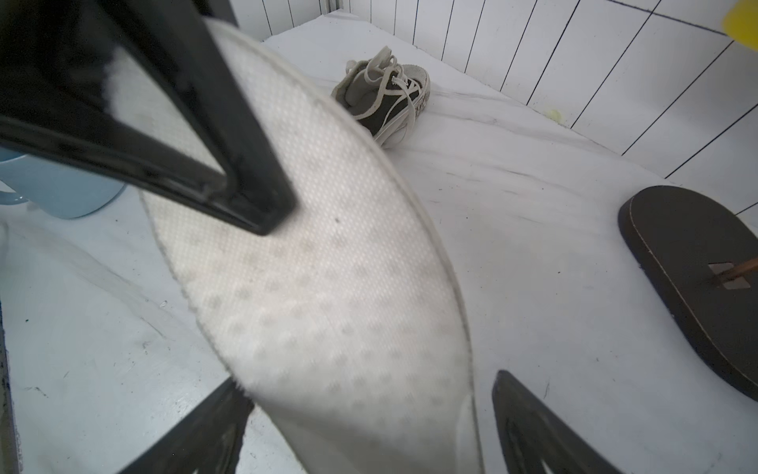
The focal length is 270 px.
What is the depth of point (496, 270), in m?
0.297
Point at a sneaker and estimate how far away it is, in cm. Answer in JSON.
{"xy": [383, 89], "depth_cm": 32.9}
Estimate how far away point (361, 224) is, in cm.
6.7
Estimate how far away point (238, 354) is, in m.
0.082
